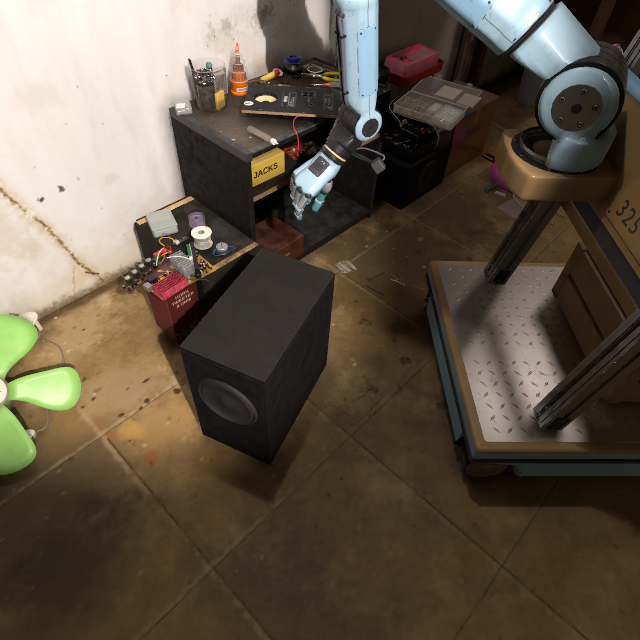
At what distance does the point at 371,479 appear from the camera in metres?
1.070

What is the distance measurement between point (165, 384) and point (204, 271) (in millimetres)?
297

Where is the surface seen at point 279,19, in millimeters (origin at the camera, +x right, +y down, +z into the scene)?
(-114, -844, 1367)

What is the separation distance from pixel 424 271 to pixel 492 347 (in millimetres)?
473

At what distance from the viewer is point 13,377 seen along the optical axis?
1.200m

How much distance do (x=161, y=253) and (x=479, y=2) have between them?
0.858 m

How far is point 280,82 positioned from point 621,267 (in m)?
1.029

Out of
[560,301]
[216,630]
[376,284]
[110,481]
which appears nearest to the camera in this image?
[216,630]

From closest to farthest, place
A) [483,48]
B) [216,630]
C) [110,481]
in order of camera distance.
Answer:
[216,630] < [110,481] < [483,48]

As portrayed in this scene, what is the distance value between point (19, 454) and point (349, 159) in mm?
1244

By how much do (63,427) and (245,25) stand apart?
111.8 cm

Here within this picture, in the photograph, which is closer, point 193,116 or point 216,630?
point 216,630

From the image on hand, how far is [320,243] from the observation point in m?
1.564

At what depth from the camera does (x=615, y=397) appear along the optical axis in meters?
1.011

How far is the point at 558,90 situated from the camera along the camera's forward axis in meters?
0.724

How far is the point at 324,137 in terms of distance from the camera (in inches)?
56.45

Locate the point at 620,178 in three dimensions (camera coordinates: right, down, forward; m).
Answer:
(0.491, -0.231, 0.796)

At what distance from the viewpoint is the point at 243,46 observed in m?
1.329

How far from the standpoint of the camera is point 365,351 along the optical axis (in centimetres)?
130.7

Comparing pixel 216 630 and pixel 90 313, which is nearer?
pixel 216 630

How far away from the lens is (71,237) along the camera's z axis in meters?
1.266

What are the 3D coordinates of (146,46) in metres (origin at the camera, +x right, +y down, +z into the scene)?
(-0.405, -0.639, 1.138)

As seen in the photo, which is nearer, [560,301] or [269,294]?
[269,294]
